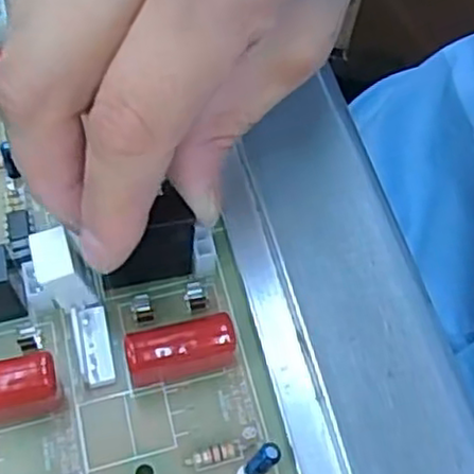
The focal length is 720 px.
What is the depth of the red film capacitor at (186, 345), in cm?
18.4
